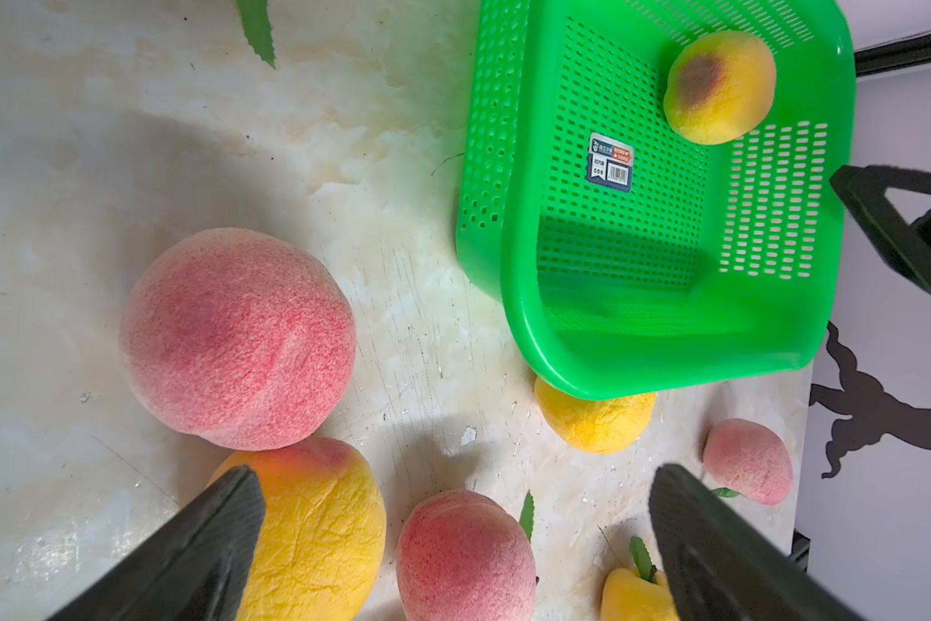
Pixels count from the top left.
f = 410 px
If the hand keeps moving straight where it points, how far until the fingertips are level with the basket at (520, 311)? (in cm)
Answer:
About 6.7 cm, forward only.
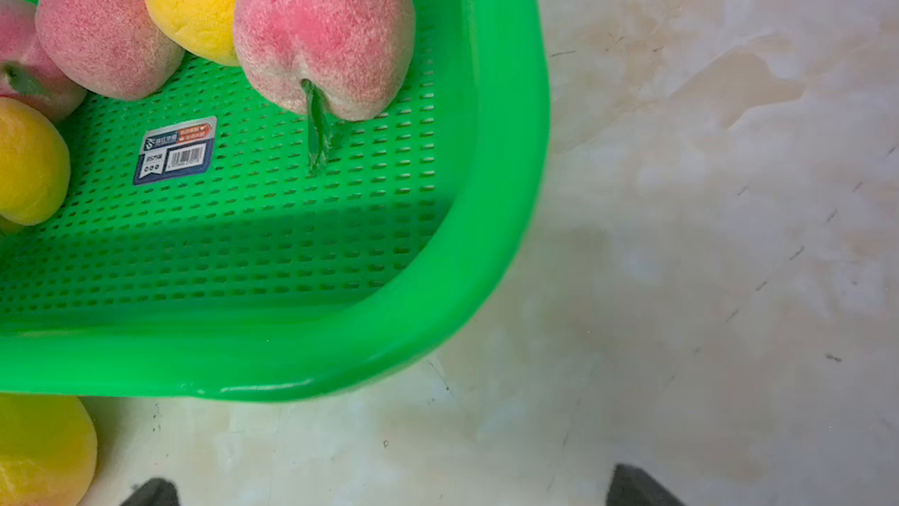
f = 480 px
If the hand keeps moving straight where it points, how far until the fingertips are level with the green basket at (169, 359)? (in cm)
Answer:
About 3.6 cm, forward only.
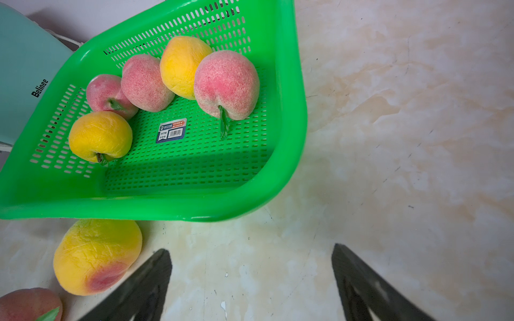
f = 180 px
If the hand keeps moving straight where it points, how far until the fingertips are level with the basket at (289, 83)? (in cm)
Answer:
About 7.7 cm, forward only.
